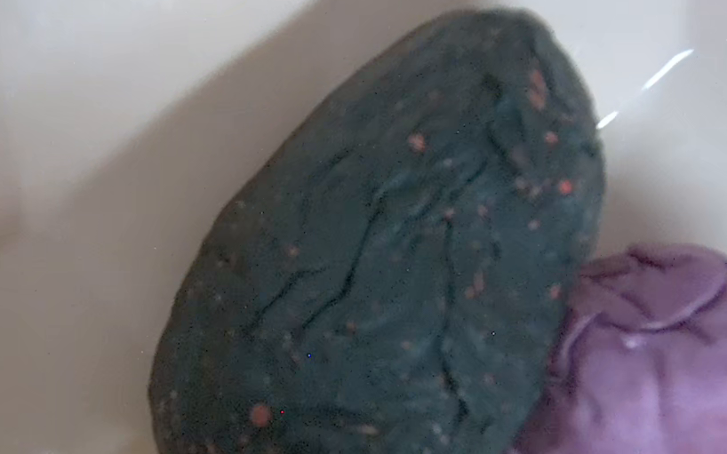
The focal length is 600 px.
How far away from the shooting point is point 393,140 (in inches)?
3.47

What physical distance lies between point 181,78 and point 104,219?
25 mm

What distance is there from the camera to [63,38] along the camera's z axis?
90mm

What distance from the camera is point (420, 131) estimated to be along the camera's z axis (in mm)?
88

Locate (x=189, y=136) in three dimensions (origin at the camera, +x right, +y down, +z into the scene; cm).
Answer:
(-3.0, -1.4, 10.1)

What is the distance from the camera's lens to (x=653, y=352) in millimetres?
95

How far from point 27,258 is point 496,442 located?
0.080 metres

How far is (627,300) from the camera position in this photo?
101 millimetres

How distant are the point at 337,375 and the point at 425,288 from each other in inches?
0.64

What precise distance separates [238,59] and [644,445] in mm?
83

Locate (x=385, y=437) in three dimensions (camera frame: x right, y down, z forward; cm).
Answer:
(0.3, 2.7, 8.1)

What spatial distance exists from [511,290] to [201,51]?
5.9 centimetres

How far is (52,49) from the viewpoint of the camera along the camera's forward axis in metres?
0.089

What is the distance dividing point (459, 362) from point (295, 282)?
2.5 cm

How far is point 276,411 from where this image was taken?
0.079 m

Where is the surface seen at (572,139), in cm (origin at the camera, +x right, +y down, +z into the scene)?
(2.8, -1.1, 9.4)

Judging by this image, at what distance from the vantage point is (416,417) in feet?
0.270

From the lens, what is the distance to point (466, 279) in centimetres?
8.6
